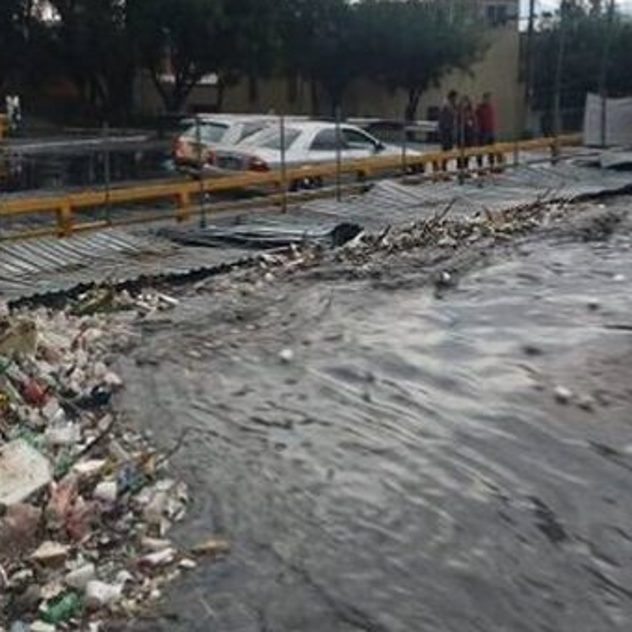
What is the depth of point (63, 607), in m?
4.969
